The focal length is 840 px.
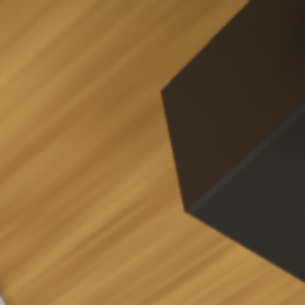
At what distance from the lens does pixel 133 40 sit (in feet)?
0.634

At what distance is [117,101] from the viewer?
203 mm

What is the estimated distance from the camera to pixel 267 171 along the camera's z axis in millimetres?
163

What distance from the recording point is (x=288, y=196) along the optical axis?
0.167 metres
